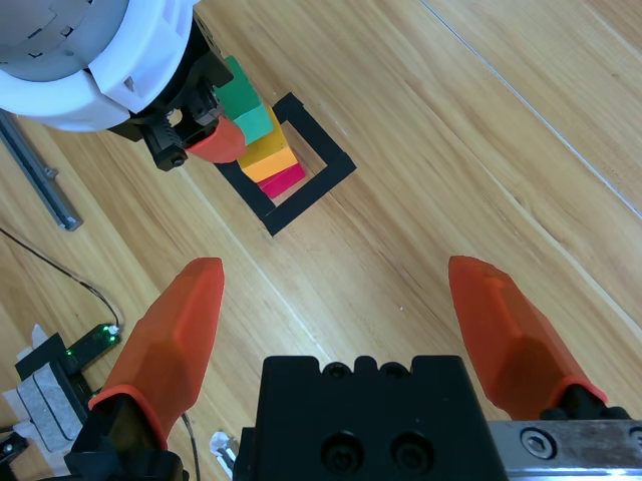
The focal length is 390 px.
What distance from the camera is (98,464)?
0.237 ft

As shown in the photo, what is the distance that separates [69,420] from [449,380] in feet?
1.32

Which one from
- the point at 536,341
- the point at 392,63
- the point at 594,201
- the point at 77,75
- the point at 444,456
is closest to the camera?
the point at 444,456

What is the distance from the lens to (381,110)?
371 mm

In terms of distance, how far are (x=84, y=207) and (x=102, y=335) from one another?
0.13 meters

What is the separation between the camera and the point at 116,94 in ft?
0.45

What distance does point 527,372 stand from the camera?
9.9 centimetres

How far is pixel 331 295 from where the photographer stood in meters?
0.36

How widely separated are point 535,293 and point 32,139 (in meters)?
0.52

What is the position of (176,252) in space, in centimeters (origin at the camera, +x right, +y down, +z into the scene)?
(-14.1, 0.3, 38.2)

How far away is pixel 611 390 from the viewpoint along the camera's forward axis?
32.0cm

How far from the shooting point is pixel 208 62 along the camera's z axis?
18.3 centimetres

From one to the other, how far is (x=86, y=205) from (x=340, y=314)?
11.06 inches

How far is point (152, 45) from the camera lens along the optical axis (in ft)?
0.44

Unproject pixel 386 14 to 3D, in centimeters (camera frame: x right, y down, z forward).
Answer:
(6.4, -22.9, 38.1)

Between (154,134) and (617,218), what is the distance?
366 millimetres

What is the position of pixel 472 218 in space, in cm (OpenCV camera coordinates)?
(13.5, -2.7, 34.9)

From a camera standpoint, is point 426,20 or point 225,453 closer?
point 225,453

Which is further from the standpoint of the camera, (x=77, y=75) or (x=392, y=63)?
(x=392, y=63)

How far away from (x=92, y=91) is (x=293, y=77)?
281mm

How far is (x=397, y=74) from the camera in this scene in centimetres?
37.3

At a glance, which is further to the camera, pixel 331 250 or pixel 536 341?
pixel 331 250

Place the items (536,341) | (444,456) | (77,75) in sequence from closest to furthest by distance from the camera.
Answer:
1. (444,456)
2. (536,341)
3. (77,75)
